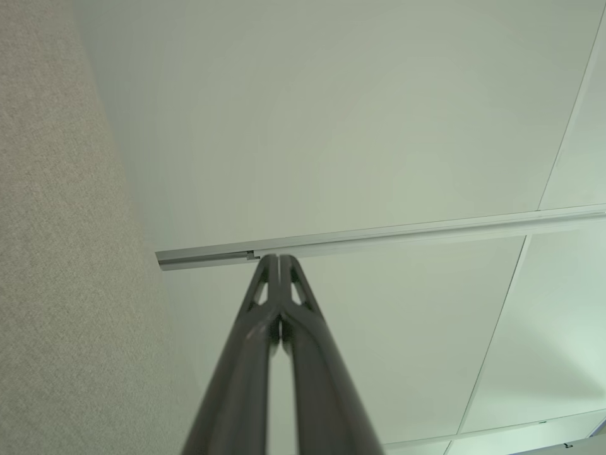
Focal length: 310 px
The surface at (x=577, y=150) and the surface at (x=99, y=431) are 33.1 inches apart.
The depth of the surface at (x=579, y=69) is 21.2 inches.
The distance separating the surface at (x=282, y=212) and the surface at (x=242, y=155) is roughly 5.3 inches.
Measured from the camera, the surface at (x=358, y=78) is 20.3 inches away.
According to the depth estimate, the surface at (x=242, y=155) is 21.3 inches from the camera.
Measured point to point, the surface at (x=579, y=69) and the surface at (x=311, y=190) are 20.0 inches apart.
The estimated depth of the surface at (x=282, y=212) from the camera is 23.8 inches.
